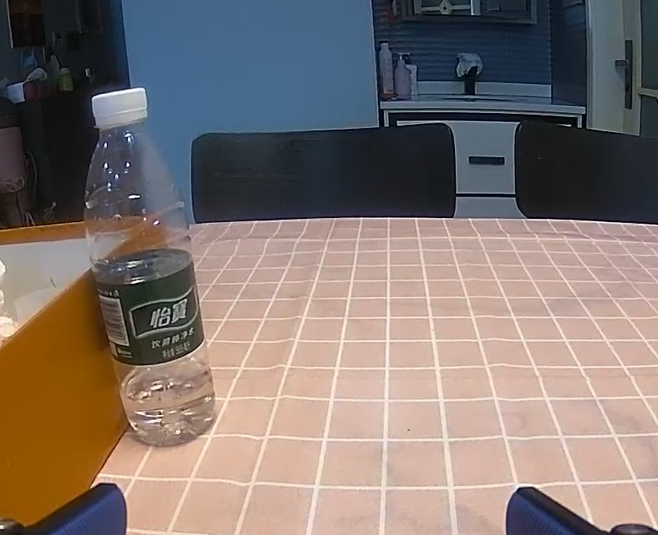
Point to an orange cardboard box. <28, 401>
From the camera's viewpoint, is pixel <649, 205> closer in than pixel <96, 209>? nope
